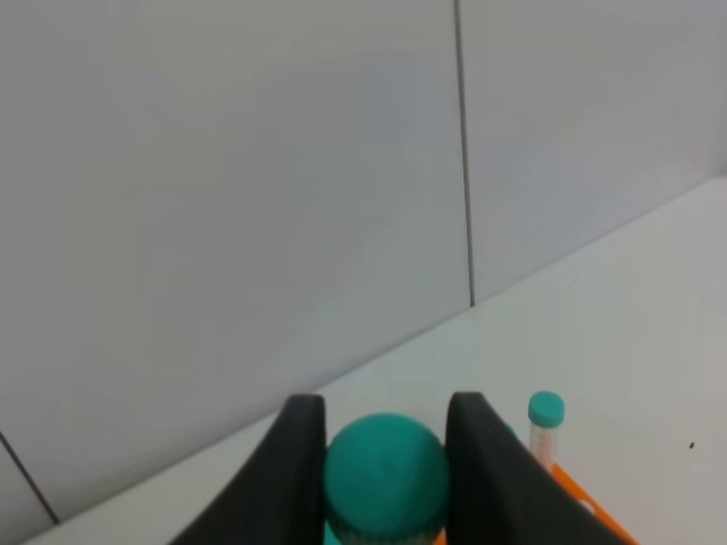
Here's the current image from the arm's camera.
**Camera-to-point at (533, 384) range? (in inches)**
~24.8 inches

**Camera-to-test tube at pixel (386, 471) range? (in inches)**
~4.2 inches

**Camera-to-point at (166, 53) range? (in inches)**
~18.6 inches

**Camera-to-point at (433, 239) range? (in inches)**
~27.0 inches

